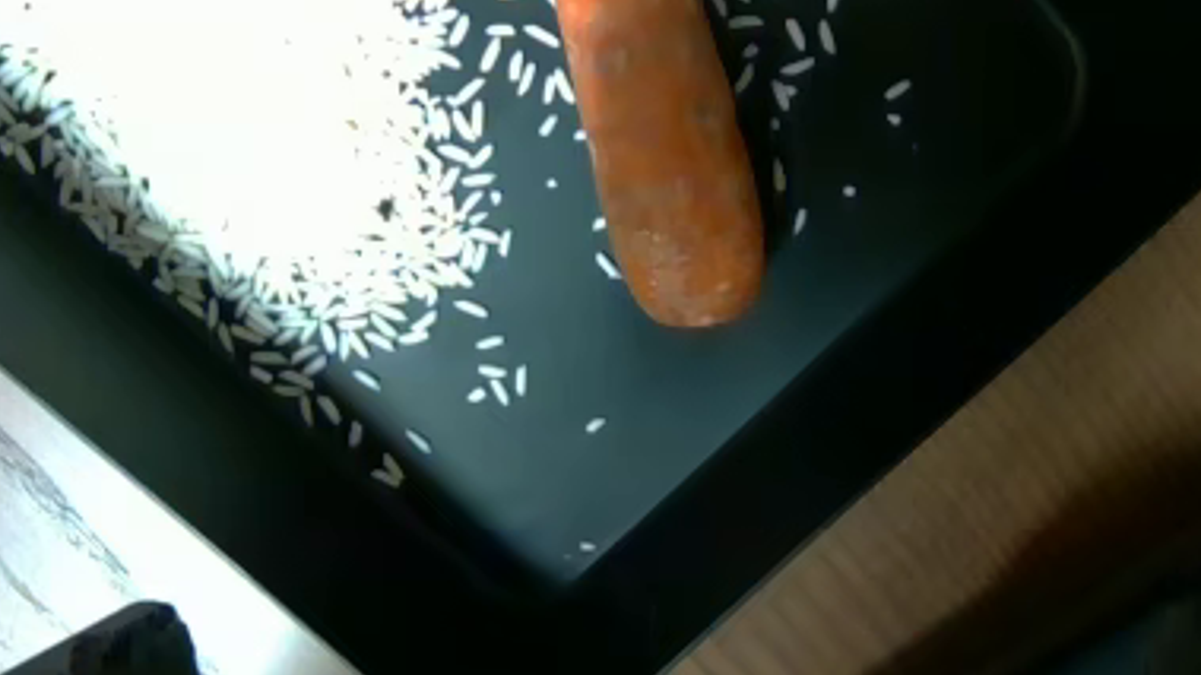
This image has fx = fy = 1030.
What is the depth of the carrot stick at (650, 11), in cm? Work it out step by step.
Actual size ~ 2.5 cm
Endpoints: (561, 32), (700, 0)
Size in the image = sqrt((700 - 561)**2 + (32 - 0)**2) = 143 px
Depth = focal length * actual size / size in the image = 1030 * 2.5 / 143 = 18.0 cm
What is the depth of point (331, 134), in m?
0.199
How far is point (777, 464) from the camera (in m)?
0.203
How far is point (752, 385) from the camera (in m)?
0.215
